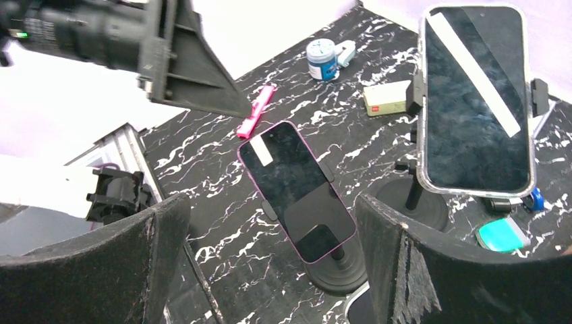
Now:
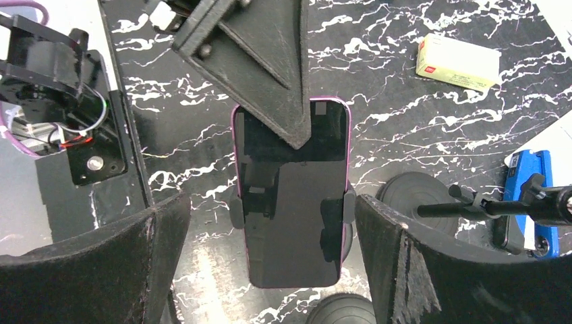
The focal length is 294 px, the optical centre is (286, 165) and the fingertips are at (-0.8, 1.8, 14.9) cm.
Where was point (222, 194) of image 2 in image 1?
[251, 249]
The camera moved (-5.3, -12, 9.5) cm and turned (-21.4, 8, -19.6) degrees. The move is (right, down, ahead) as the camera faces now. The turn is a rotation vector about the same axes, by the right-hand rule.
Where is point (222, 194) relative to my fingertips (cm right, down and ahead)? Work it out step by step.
Match in image 1: (251, 249)
Lens distortion: small
With the camera's turn undone = (251, 249) rotated by (21.4, -8, 19.6) degrees = (202, 116)
Shift in y = 116 - 194 = -78 px
Pixels from centre = 116 - 165 = -49 px
Depth = (focal length × move down - pixels from centre × move ahead) / shift = (294 × (-12) - (-49) × 9.5) / (-78) = (-3528 - (-465.5)) / (-78) = -3062.5 / (-78) = 39.3 cm
Right of the camera = (x - centre x) × depth / focal length = (222 - 286) × 39.3 / 294 = -8.6 cm
Down from the camera = (y - centre y) × depth / focal length = (194 - 165) × 39.3 / 294 = 3.9 cm
Offset = (right, down, depth) - fingertips = (-8.6, 3.9, 39.3) - (-0.8, 1.8, 14.9) = (-7.8, 2.1, 24.4) cm
Would the fingertips close on that exact spot? no
